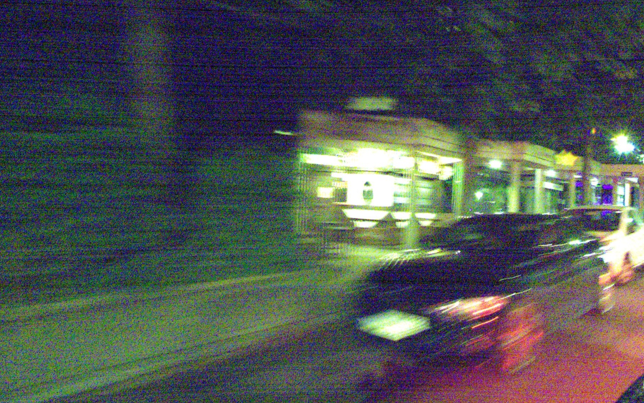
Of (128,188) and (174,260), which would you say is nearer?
(128,188)

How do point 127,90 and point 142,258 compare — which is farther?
point 127,90

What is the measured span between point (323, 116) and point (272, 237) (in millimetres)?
3641

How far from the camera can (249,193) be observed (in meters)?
6.49

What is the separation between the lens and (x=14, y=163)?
187 inches

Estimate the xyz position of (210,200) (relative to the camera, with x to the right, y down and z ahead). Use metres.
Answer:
(-1.76, -0.01, 6.15)

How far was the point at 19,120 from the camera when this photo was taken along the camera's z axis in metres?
4.95

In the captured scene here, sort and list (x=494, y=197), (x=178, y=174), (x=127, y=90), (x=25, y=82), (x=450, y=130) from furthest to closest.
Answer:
1. (x=494, y=197)
2. (x=450, y=130)
3. (x=178, y=174)
4. (x=127, y=90)
5. (x=25, y=82)

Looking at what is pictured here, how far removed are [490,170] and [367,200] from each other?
10.0 meters

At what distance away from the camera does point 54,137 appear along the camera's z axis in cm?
492

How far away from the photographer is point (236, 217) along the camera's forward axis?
6.35 meters

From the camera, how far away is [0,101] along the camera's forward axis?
475 centimetres

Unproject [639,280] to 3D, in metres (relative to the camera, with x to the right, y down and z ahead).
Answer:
(6.21, 1.49, 7.38)

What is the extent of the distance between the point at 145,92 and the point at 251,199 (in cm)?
224

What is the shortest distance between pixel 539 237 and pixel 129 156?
19.6 ft

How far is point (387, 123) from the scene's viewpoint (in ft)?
30.9

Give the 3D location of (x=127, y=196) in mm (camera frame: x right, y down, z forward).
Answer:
(-2814, -70, 5646)

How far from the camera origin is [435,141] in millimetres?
9768

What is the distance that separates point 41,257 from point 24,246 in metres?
0.41

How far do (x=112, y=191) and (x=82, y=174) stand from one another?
389mm

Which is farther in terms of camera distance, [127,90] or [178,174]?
[178,174]

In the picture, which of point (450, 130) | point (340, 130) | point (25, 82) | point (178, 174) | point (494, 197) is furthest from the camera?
point (494, 197)

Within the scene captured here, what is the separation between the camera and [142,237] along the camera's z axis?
5933 millimetres
